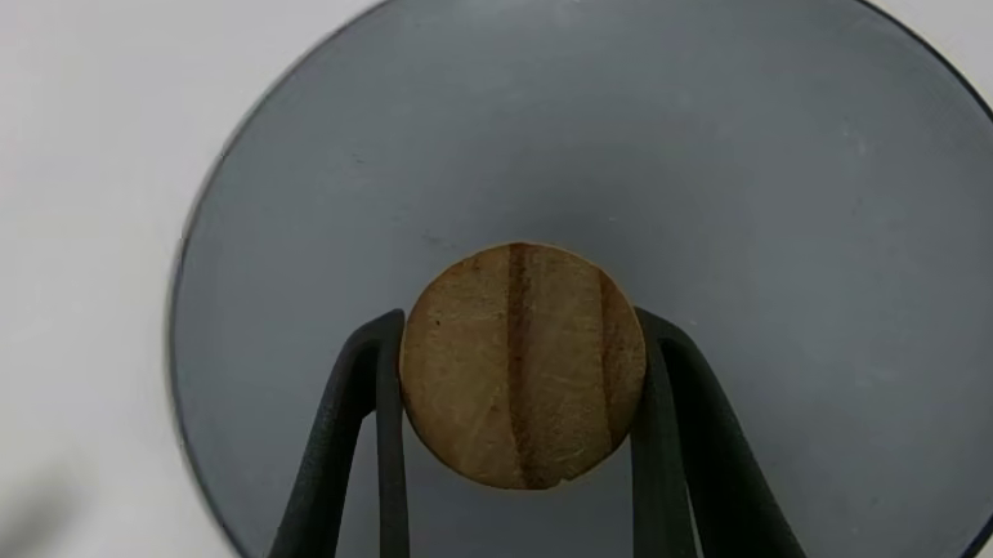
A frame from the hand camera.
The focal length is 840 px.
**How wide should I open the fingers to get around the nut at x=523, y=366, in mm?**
35 mm.

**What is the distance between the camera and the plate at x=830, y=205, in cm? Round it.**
24 cm.

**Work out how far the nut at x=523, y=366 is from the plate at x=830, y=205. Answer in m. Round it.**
0.16 m.

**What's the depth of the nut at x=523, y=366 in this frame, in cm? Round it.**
12 cm.

